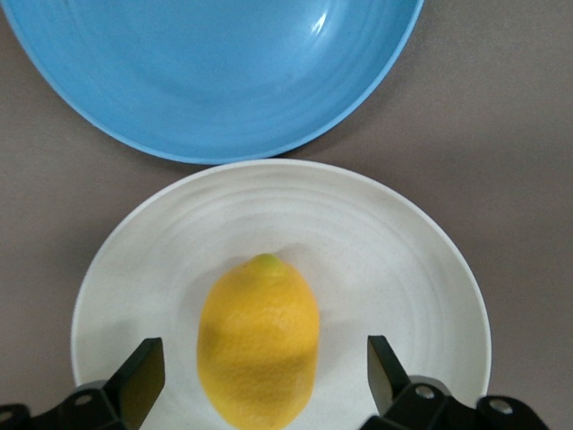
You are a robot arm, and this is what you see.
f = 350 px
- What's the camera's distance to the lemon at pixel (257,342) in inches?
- 6.2 in
